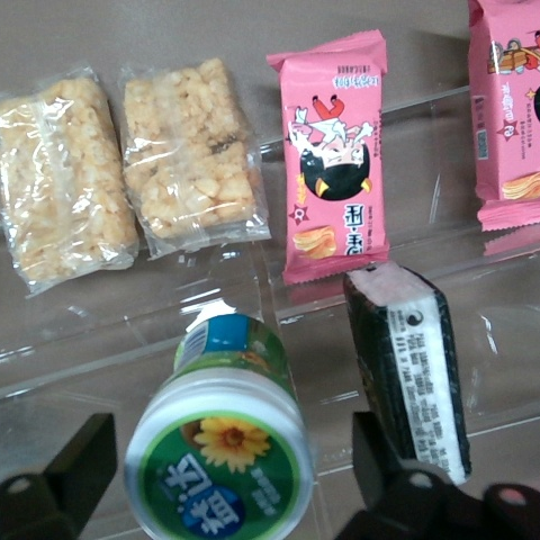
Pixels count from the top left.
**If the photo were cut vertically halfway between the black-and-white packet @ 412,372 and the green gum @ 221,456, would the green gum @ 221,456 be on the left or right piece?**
Left

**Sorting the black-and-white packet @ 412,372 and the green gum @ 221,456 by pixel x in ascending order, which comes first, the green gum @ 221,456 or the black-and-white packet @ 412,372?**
The green gum

